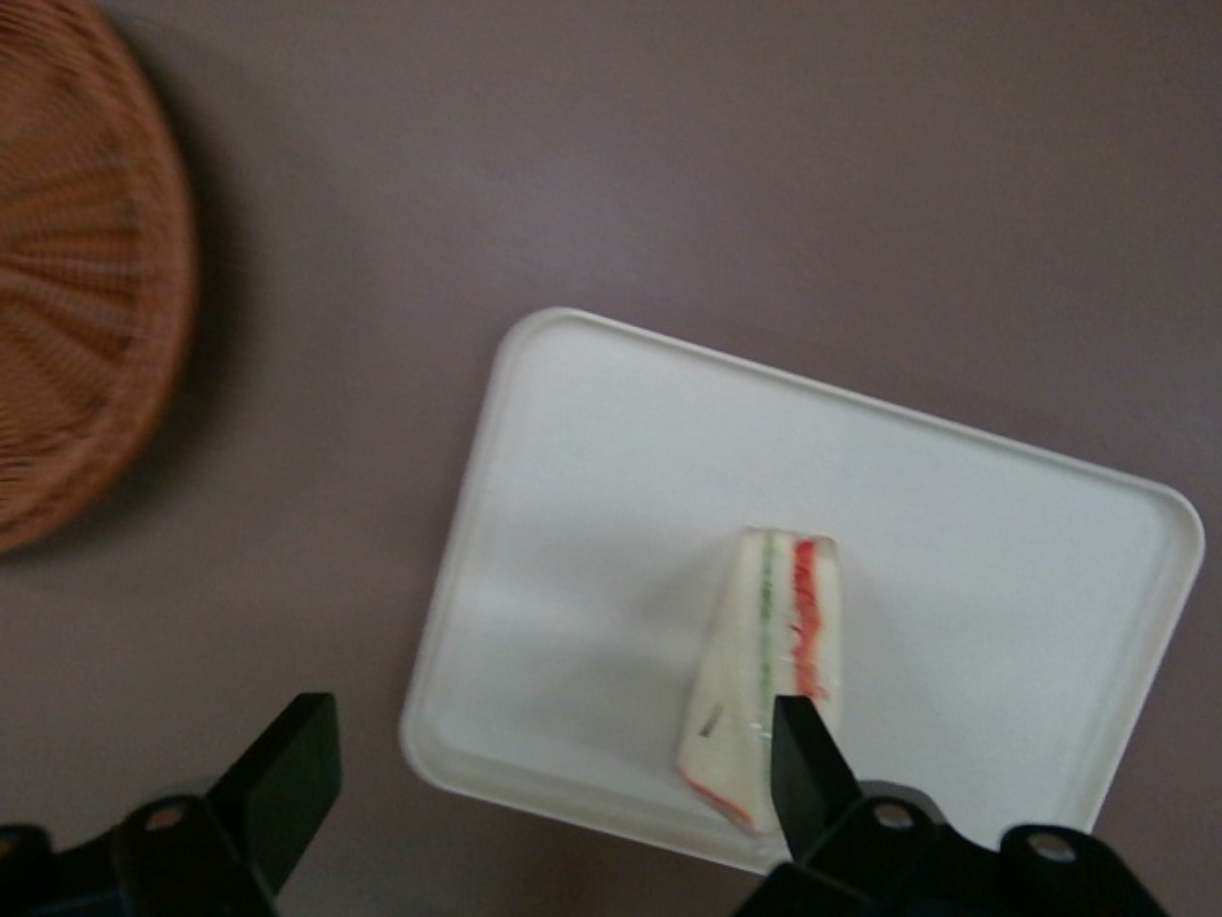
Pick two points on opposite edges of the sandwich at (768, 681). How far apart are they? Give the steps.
Physical span ≈ 14.3 cm
Opposite edges: (732, 819), (807, 537)
Span in pixels = √((807 − 732)² + (819 − 537)²) = 292 px
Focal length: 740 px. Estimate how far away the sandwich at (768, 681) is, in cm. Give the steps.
Depth = focal length × physical span / span in pixels = 740 × 14.3 / 292 = 36.2 cm
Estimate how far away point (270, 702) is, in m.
0.404
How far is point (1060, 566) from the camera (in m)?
0.391
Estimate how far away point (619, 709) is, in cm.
40.3
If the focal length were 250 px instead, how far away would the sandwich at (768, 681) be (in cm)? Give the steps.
Depth = focal length × physical span / span in pixels = 250 × 14.3 / 292 = 12.2 cm
